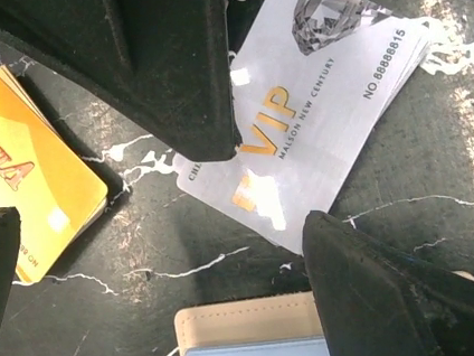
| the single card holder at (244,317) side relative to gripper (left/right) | right |
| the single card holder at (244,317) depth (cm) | 17.6 |
